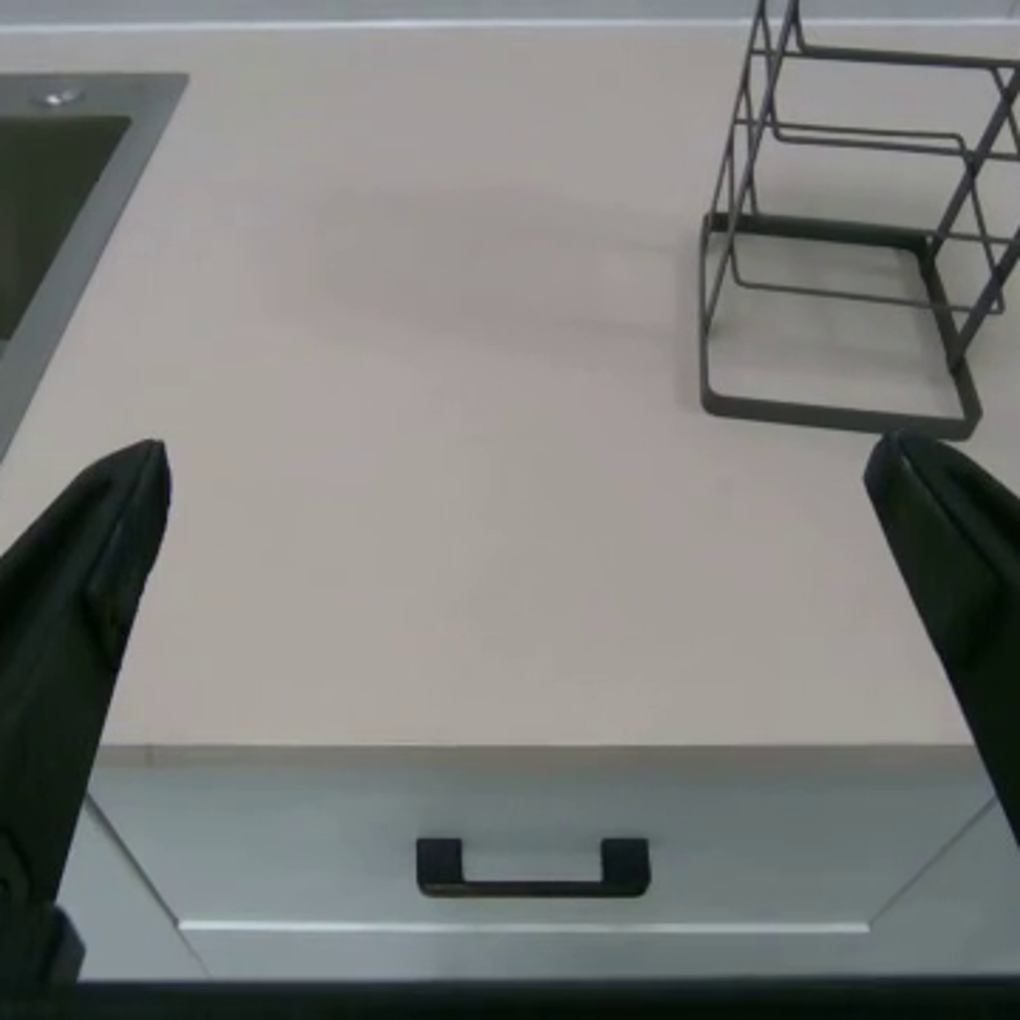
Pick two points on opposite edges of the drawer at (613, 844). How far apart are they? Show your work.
Real size ≈ 35.8 cm
Edges: (128, 844), (944, 844)
Size in pixels = 944 − 128 = 816 px
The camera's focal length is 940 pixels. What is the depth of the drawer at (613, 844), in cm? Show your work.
Distance = focal length × real size / size in pixels = 940 × 35.8 / 816 = 41.2 cm
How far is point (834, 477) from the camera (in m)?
0.392
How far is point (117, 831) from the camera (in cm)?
39.6
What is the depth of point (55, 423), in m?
0.414
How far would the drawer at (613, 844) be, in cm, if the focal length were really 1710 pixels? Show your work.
Distance = focal length × real size / size in pixels = 1710 × 35.8 / 816 = 75.0 cm
